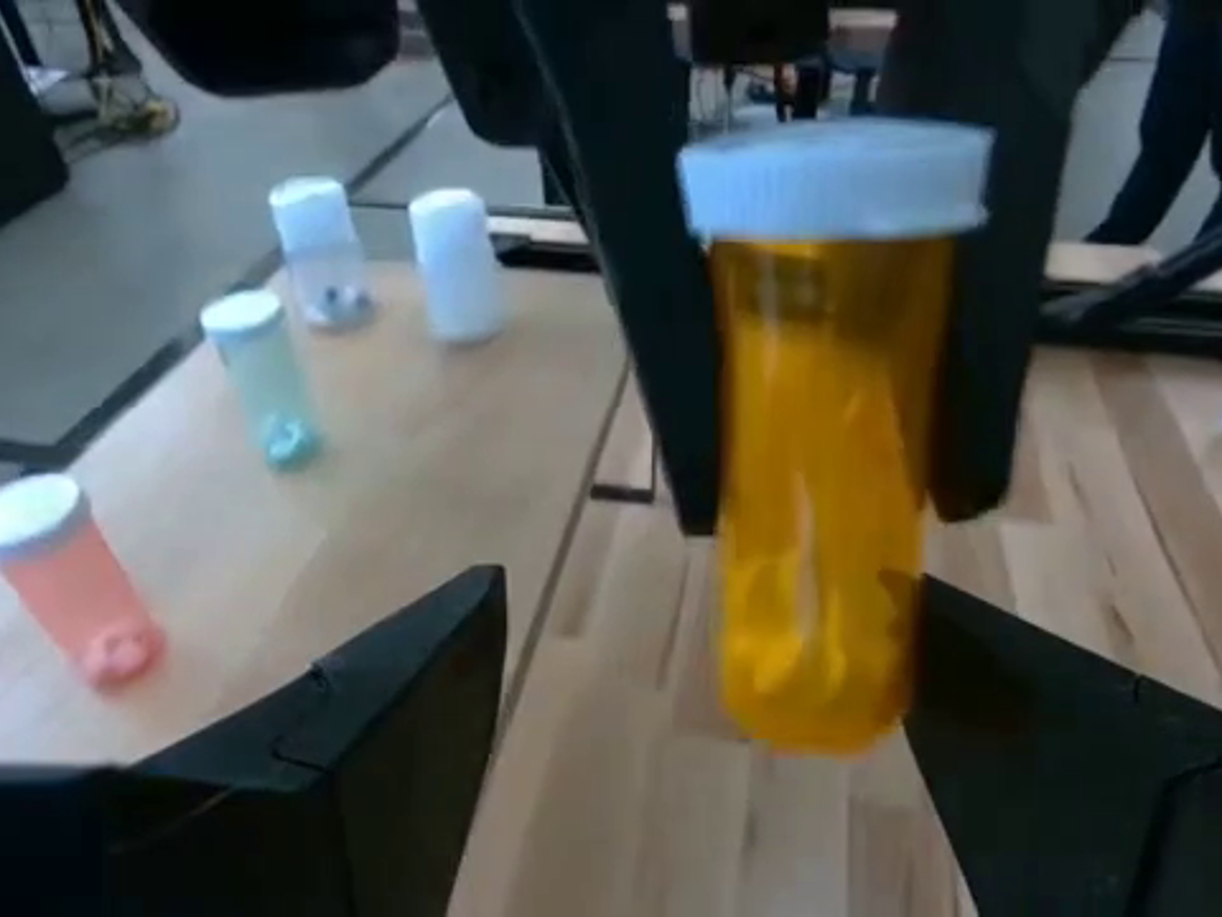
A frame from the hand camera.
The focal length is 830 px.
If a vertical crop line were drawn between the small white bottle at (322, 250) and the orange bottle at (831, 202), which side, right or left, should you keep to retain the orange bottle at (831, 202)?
right
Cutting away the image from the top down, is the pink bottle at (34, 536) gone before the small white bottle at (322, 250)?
no
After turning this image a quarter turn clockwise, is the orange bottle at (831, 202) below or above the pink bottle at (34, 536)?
below
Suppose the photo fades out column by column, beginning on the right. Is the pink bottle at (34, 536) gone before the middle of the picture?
no
